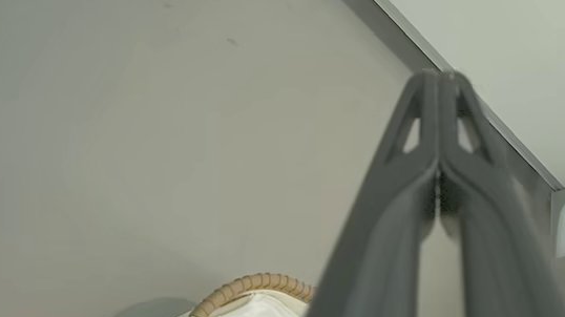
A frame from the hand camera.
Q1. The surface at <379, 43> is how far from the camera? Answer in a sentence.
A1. It's 76.0 centimetres away.

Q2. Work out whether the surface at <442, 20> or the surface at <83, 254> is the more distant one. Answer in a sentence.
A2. I think the surface at <442, 20>.

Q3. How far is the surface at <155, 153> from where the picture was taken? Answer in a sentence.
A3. It's 53.1 centimetres away.

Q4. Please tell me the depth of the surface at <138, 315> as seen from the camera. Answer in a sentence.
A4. That's 49.0 centimetres.

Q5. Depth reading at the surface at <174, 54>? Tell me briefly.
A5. Estimated at 56.6 centimetres.

